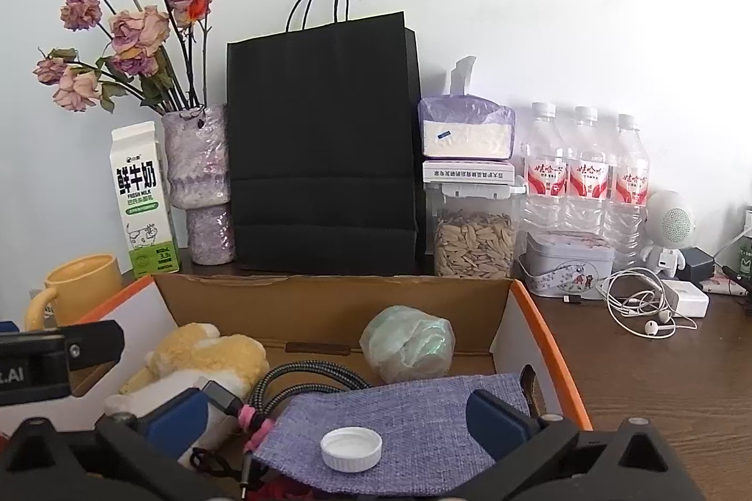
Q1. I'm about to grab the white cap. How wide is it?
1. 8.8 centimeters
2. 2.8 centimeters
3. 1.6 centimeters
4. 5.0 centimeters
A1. 2.

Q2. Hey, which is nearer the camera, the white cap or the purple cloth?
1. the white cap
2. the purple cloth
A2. 1.

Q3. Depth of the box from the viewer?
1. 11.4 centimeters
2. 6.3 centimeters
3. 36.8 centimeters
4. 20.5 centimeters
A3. 4.

